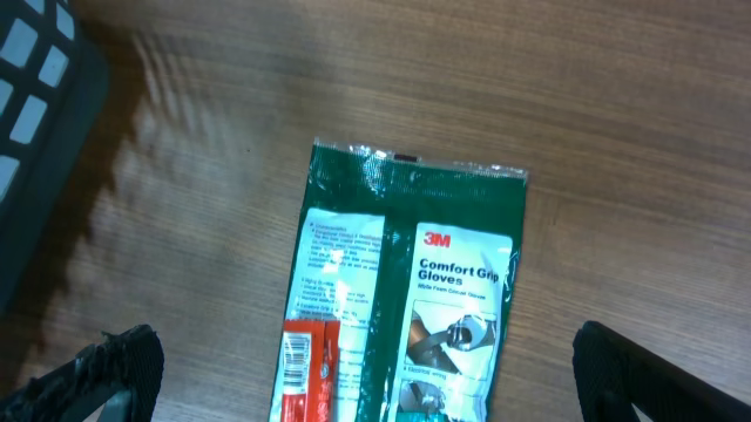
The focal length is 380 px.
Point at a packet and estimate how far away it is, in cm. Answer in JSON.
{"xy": [405, 265], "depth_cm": 23.2}
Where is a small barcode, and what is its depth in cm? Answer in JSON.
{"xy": [296, 340], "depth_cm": 21.7}
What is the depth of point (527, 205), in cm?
24.9
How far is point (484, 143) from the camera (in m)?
0.257
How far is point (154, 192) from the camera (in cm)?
25.8
